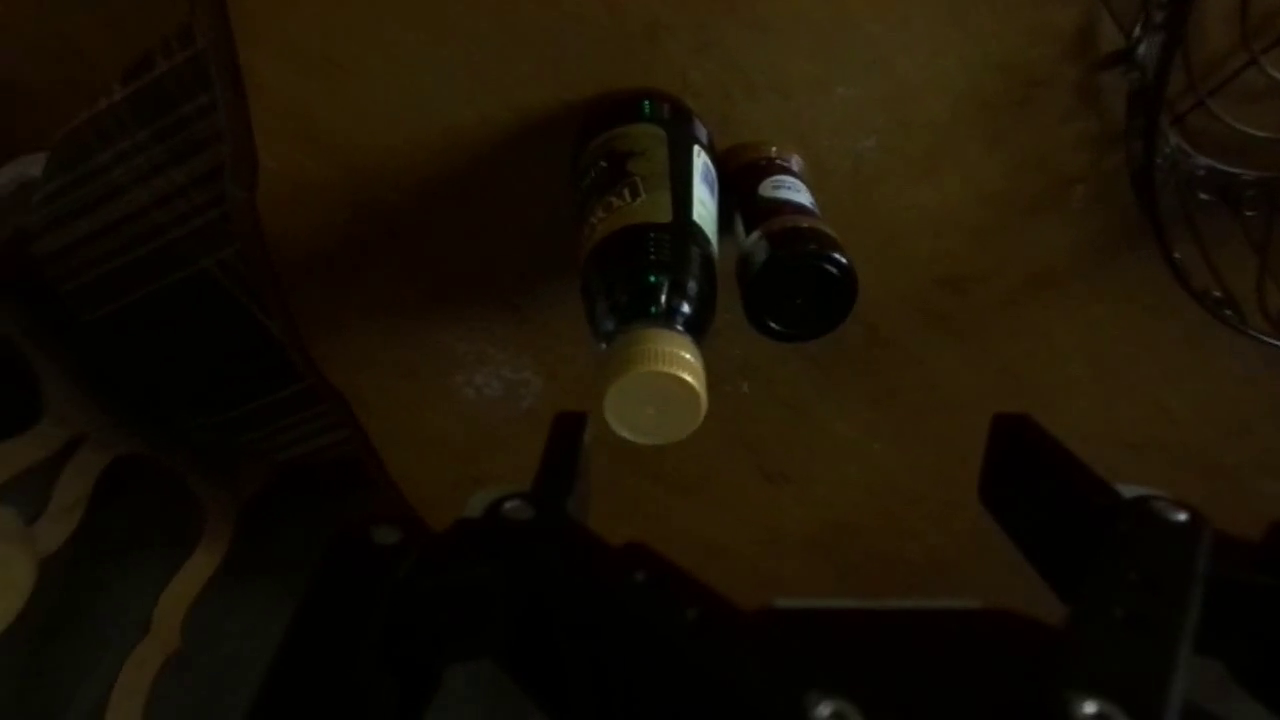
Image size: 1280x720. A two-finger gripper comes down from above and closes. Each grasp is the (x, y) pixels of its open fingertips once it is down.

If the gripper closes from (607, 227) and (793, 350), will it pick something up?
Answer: No

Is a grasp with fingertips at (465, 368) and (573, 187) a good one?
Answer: No

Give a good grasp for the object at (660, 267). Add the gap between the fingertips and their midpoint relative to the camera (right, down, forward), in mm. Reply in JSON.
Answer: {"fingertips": [[563, 318], [734, 314]], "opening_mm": 55, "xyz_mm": [1, -15, 235]}

